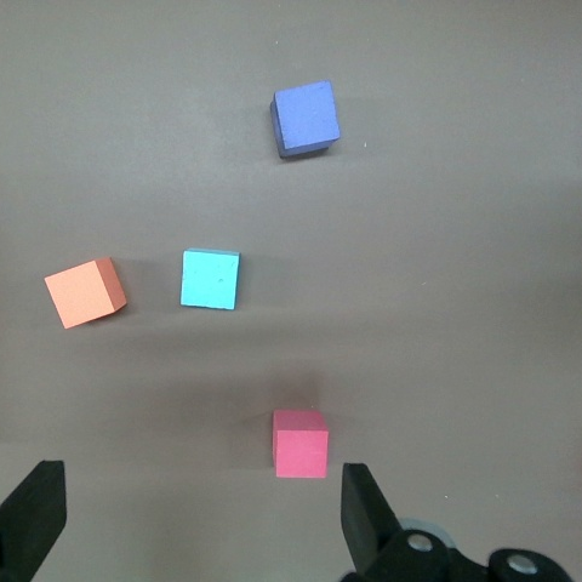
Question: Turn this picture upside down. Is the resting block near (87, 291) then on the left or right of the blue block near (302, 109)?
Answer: right

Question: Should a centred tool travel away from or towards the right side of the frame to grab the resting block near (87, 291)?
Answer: away from

